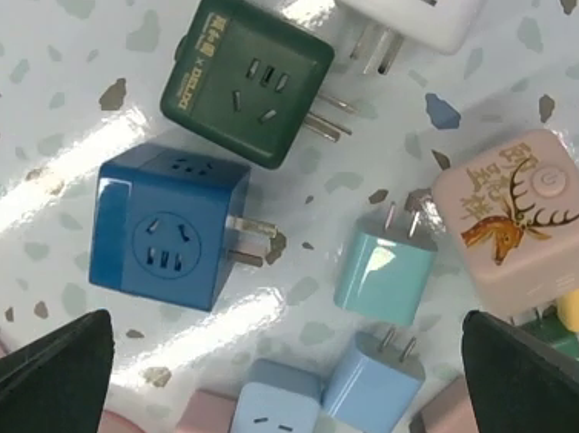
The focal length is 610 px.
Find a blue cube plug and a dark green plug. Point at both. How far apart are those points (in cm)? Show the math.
Blue cube plug: pixel (168, 203), depth ≈ 25.9 cm
Dark green plug: pixel (246, 77), depth ≈ 24.1 cm
Offset across the image ≈ 6.0 cm
Depth offset = 25.9 - 24.1 = 1.8 cm
Distance = √(offset across the image² + depth offset²) = √(6.0² + 1.8²) = 6.3 cm
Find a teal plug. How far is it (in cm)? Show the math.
Pixel: (387, 267)
Opposite edges: (349, 249), (427, 277)
Span in the image = √((427 - 349)² + (277 - 249)²) = 83 px
Actual span ≈ 4.0 cm
Distance = focal length × actual span / span in the image = 610 × 4.0 / 83 = 29.4 cm
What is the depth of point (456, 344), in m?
0.34
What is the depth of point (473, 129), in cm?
29.5
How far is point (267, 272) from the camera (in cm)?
33.1
